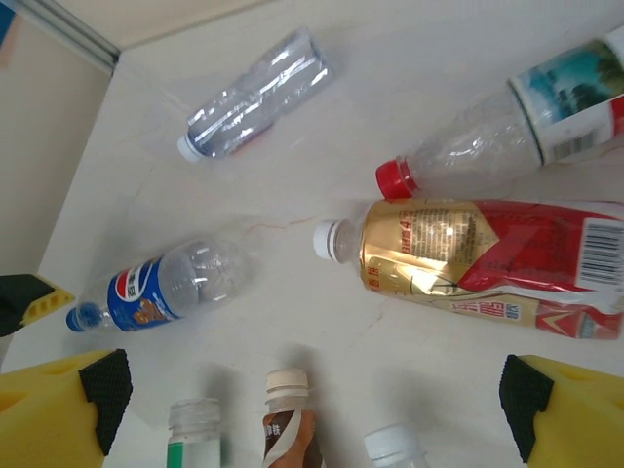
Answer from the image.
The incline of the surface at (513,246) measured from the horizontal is 5 deg.
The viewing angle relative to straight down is 36 deg.
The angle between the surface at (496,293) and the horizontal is 70 deg.
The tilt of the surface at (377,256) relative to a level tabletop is 25 deg.
